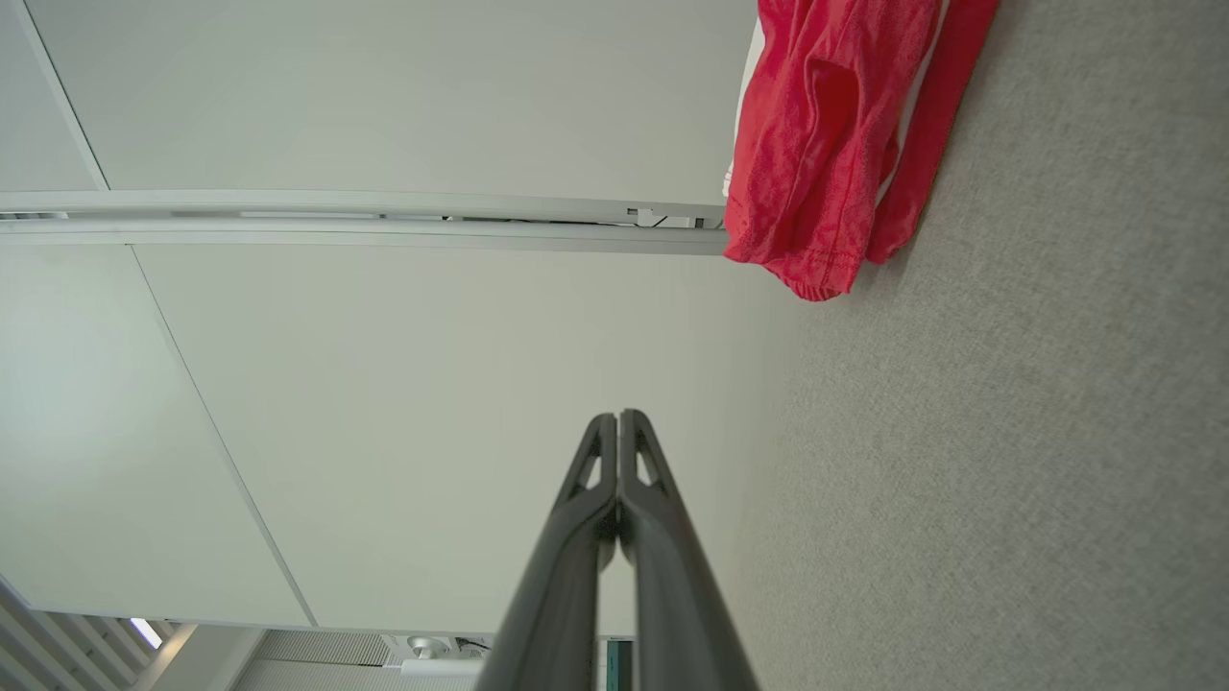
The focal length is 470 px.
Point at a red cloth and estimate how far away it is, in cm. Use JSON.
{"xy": [847, 46], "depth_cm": 17.0}
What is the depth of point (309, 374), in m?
0.761
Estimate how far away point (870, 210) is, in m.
0.206
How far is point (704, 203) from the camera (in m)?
0.645
